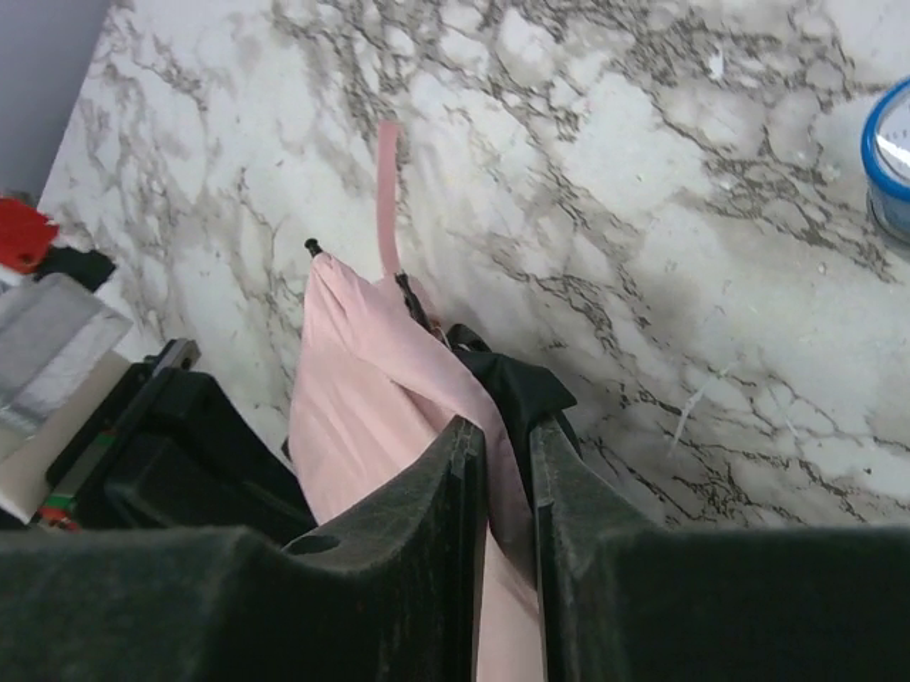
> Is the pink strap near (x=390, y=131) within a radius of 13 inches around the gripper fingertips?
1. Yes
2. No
1. Yes
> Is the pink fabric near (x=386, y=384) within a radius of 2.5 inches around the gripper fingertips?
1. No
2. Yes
2. Yes
